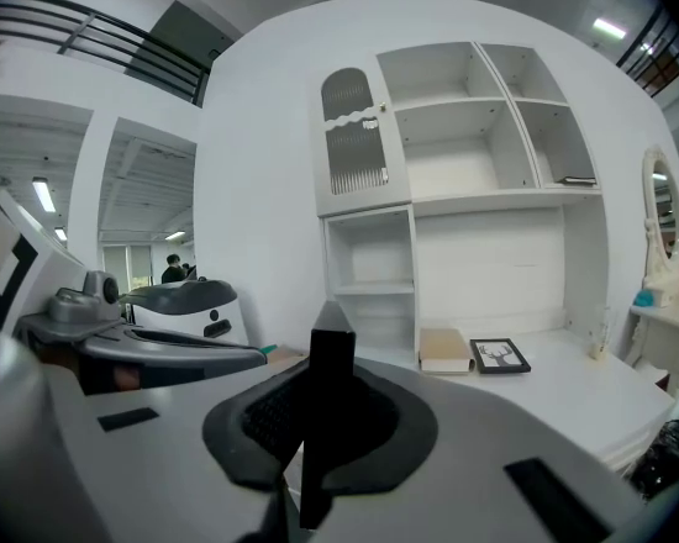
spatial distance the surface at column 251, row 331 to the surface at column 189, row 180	2599 mm
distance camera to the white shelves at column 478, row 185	618 mm
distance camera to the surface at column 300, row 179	886 mm
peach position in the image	Not in frame
